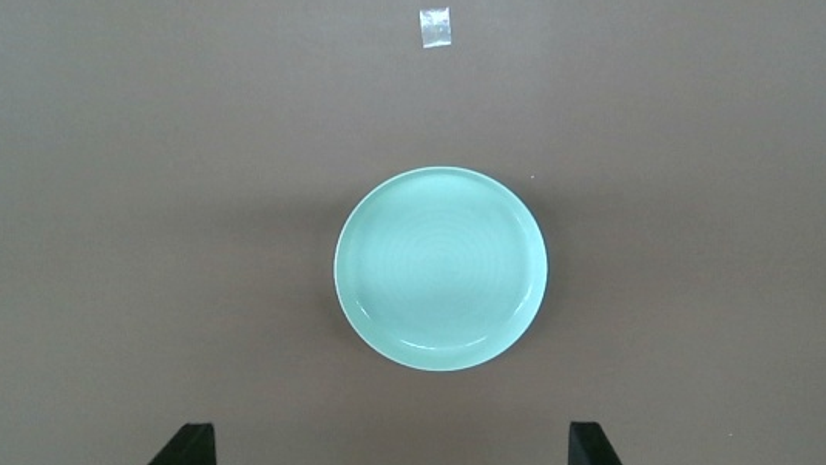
How far away along the pointing direction is the green plate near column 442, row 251 from the gripper fingertips?
14.5 inches
How far away along the pointing direction is the small white tag from the gripper fingertips?
13.7 inches
From the hand camera, give the small white tag's vertical offset from the gripper centerline.
up: 7.5 inches
Horizontal alignment with the green plate requires moving which way, left or right?
right
Horizontal alignment with the small white tag requires moving which way, left or right?
right
